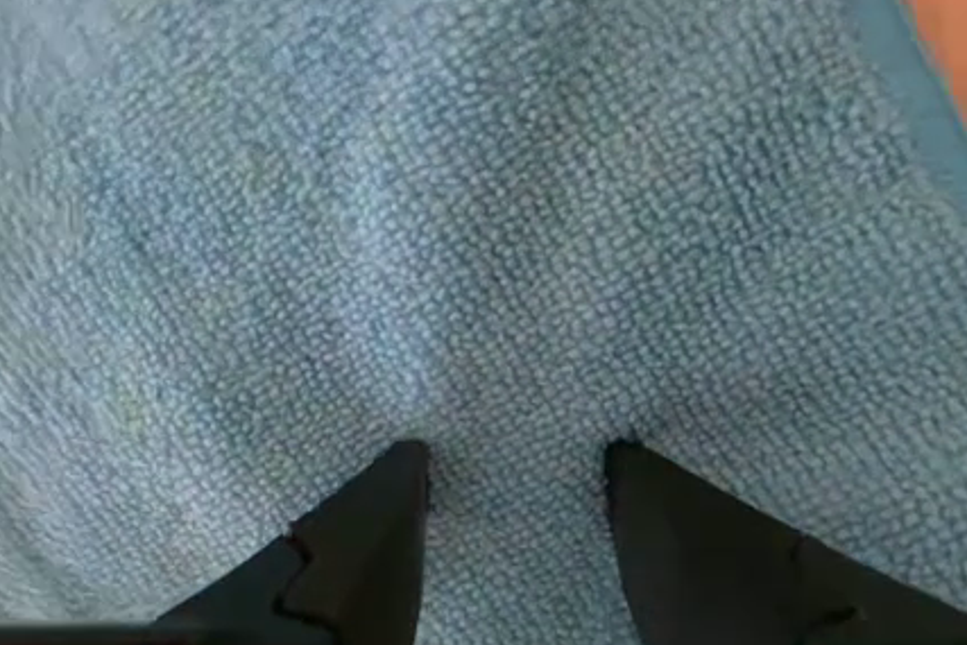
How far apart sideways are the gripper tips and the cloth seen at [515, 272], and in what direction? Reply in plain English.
Lining my fingers up with the cloth seen at [515, 272] takes a sideways move of 0.3 cm to the left.

